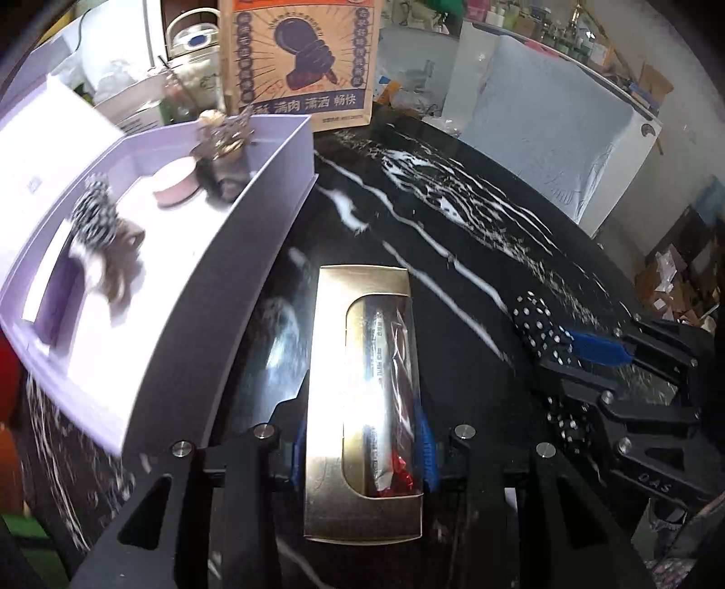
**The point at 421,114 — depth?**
1.42 m

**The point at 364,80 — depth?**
0.22 m

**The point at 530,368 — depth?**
0.14 m

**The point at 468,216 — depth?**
0.20 m

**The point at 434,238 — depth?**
0.19 m

